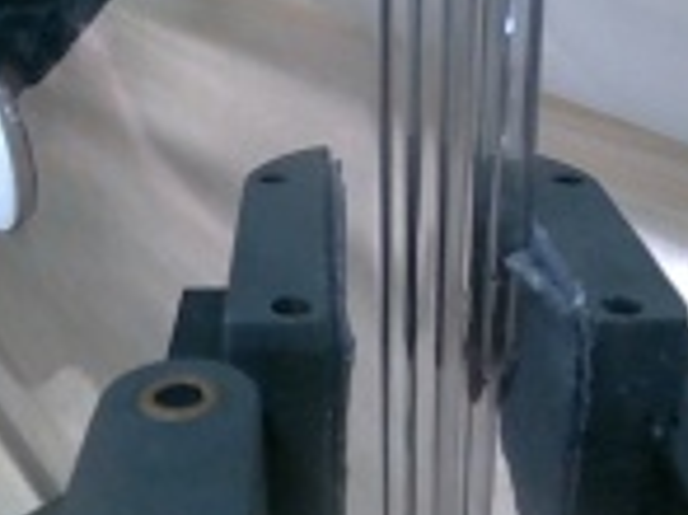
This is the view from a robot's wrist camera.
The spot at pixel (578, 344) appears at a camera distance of 7.6 cm.
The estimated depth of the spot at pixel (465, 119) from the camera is 8.5 cm.
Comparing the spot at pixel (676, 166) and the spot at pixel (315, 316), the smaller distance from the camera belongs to the spot at pixel (315, 316).
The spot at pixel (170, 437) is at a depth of 6.6 cm.
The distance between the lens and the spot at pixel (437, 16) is 8.1 cm.
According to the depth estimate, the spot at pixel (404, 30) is 8.1 cm from the camera.
